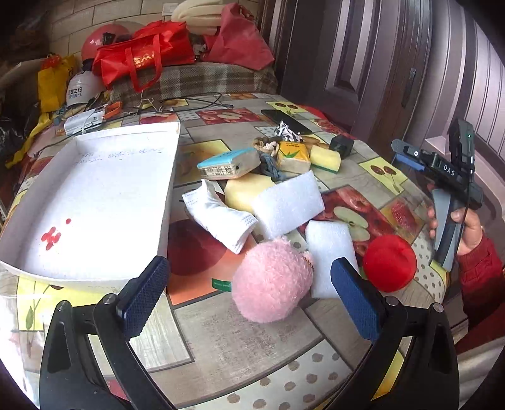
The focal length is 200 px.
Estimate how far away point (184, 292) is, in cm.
15.3
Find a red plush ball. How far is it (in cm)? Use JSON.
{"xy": [389, 261], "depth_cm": 14.9}
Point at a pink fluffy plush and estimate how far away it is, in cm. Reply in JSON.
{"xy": [271, 280], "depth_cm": 12.7}
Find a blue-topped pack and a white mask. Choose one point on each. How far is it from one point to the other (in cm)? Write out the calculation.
Blue-topped pack: at (229, 163), depth ≈ 21.8 cm
White mask: at (217, 213), depth ≈ 18.4 cm
Difference across the image ≈ 5.7 cm
Depth difference = 21.8 - 18.4 = 3.4 cm
Distance = √(difference across the image² + depth difference²) = √(5.7² + 3.4²) = 6.6 cm
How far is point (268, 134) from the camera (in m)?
0.426
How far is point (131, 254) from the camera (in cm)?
16.6
